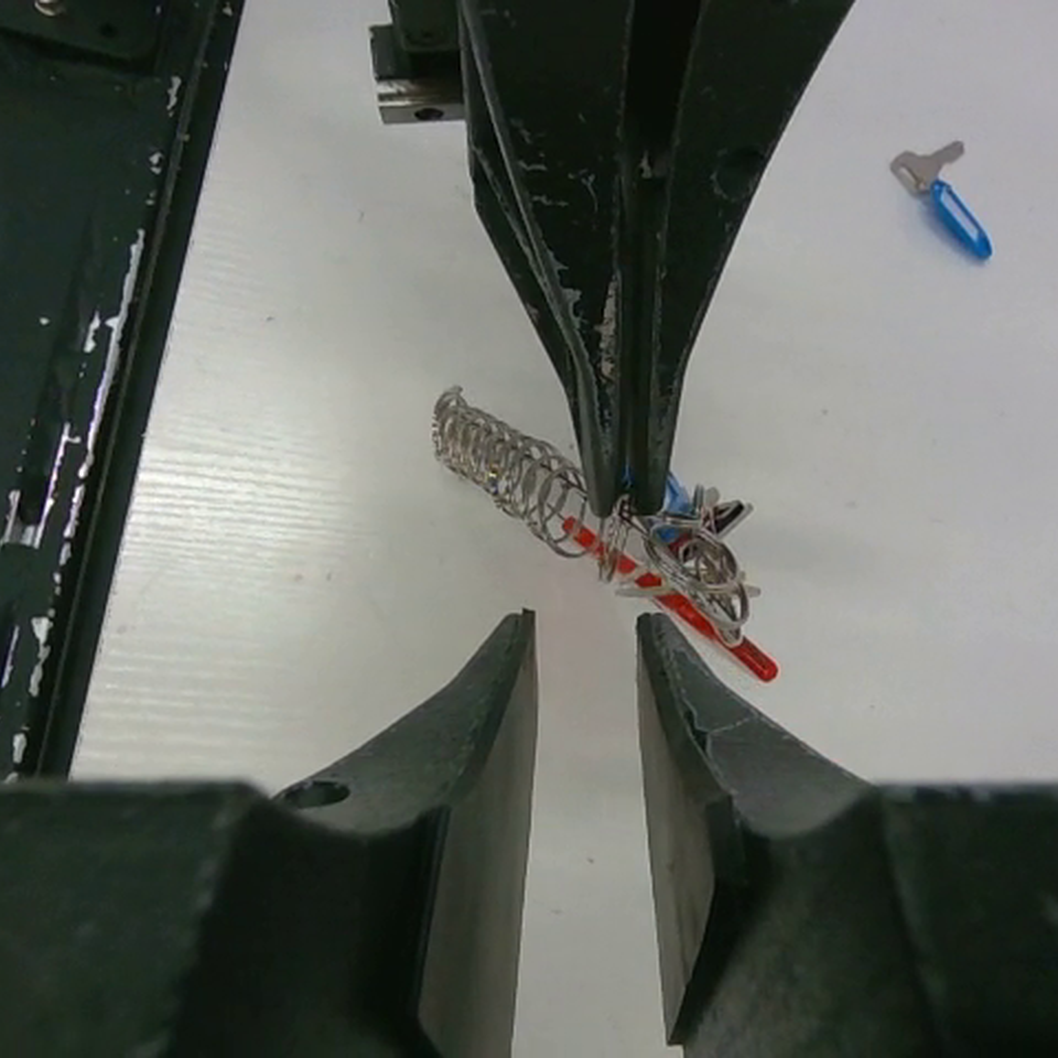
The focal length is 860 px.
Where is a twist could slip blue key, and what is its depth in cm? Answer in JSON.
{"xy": [948, 208], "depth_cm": 41.9}
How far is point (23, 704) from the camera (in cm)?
26.5
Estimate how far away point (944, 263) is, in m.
0.424
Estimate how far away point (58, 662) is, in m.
0.271
